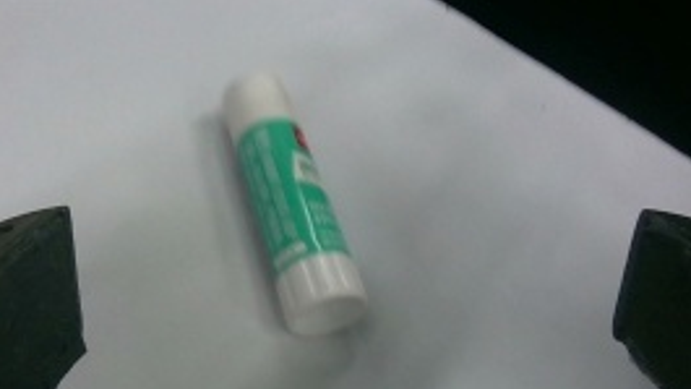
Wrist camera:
Operator: Would the glue stick @ (x=293, y=201) go between two walls 6 centimetres apart? (Y/N)
Robot: Y
